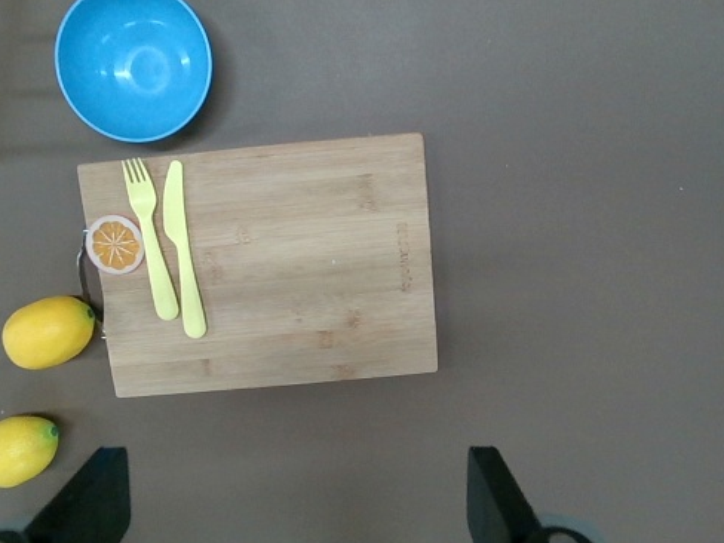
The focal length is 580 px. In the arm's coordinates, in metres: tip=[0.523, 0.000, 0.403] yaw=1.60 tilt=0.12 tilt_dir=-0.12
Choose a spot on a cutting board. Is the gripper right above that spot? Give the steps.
Cutting board: pixel (309, 232)
Going straight down, the gripper lands at: (331, 223)
Offset right in the image ≈ -0.022 m
Offset up in the image ≈ -0.008 m
Image right, in the arm's axes = (cos(yaw), sin(yaw)) = (cos(1.60), sin(1.60)) = (-0.029, 1.000)
Image up, in the arm's axes = (-sin(yaw), cos(yaw)) = (-1.000, -0.029)
Move = offset right × image right + offset up × image up = -0.022 × (-0.029, 1.000) + (-0.008) × (-1.000, -0.029) = (0.009, -0.022) m
New position = tip + move = (0.523, 0.000) + (0.009, -0.022) = (0.532, -0.022) m
Length of the move = √(0.009² + (-0.022)²) = 0.024 m
Lined up (within 0.02 m)? 0.024 ≥ 0.02, so no
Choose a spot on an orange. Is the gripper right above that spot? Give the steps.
Orange: pixel (114, 239)
Going straight down, the gripper lands at: (331, 223)
Offset right in the image ≈ -0.210 m
Offset up in the image ≈ -0.012 m
Image right, in the arm's axes = (cos(yaw), sin(yaw)) = (cos(1.60), sin(1.60)) = (-0.029, 1.000)
Image up, in the arm's axes = (-sin(yaw), cos(yaw)) = (-1.000, -0.029)
Move = offset right × image right + offset up × image up = -0.210 × (-0.029, 1.000) + (-0.012) × (-1.000, -0.029) = (0.018, -0.210) m
New position = tip + move = (0.523, 0.000) + (0.018, -0.210) = (0.541, -0.210) m
Length of the move = √(0.018² + (-0.210)²) = 0.211 m
Lined up (within 0.02 m)? 0.211 ≥ 0.02, so no
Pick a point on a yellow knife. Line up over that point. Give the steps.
Yellow knife: pixel (174, 198)
Going straight down, the gripper lands at: (331, 223)
Offset right in the image ≈ -0.150 m
Offset up in the image ≈ 0.027 m
Image right, in the arm's axes = (cos(yaw), sin(yaw)) = (cos(1.60), sin(1.60)) = (-0.029, 1.000)
Image up, in the arm's axes = (-sin(yaw), cos(yaw)) = (-1.000, -0.029)
Move = offset right × image right + offset up × image up = -0.150 × (-0.029, 1.000) + 0.027 × (-1.000, -0.029) = (-0.023, -0.151) m
New position = tip + move = (0.523, 0.000) + (-0.023, -0.151) = (0.500, -0.151) m
Length of the move = √((-0.023)² + (-0.151)²) = 0.153 m
Lined up before the move (within 0.02 m)? 0.153 ≥ 0.02, so no
